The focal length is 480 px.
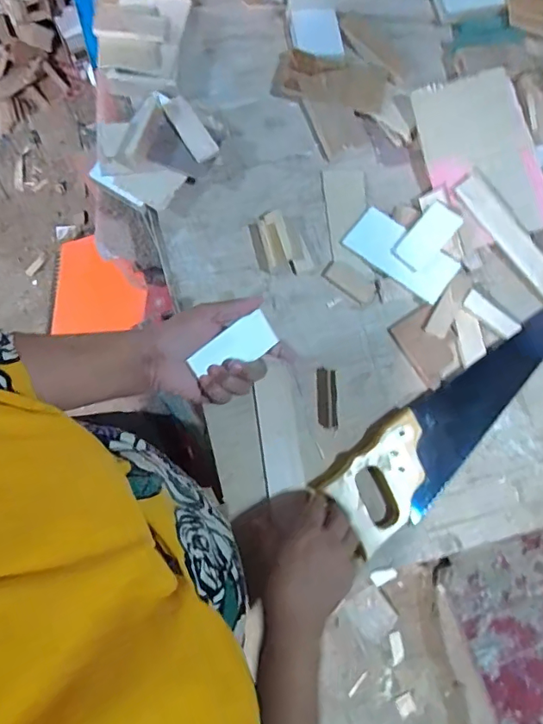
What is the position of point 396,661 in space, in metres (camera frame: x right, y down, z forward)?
(0.295, 0.710, 1.147)

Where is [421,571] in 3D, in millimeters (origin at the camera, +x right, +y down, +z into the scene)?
(363, 507, 1168)

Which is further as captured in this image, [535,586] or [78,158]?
[78,158]

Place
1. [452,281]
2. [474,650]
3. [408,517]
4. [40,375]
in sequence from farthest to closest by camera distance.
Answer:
[474,650], [452,281], [408,517], [40,375]

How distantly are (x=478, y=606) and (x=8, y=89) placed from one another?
1.78 metres

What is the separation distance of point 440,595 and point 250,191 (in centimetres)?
96.7

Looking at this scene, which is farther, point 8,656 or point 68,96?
point 68,96

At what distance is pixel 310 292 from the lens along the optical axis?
595 mm

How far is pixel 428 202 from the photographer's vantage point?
1.996 feet

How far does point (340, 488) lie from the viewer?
1.739 feet

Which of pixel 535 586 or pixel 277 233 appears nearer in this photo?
pixel 277 233

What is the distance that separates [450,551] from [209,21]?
2.422 ft

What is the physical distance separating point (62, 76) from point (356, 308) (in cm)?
126.7

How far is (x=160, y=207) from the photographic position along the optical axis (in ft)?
1.95

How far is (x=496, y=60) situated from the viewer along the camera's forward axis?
647 mm

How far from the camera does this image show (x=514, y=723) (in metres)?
1.02

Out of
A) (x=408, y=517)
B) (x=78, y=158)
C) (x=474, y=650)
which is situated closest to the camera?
(x=408, y=517)

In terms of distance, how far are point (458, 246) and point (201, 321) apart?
347 mm

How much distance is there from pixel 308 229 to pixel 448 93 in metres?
0.25

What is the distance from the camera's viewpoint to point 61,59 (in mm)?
1341

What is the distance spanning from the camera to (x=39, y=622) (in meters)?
0.20

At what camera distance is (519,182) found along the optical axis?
620 millimetres

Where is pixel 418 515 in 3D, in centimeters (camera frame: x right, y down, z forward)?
(16.9, 17.7, 55.6)
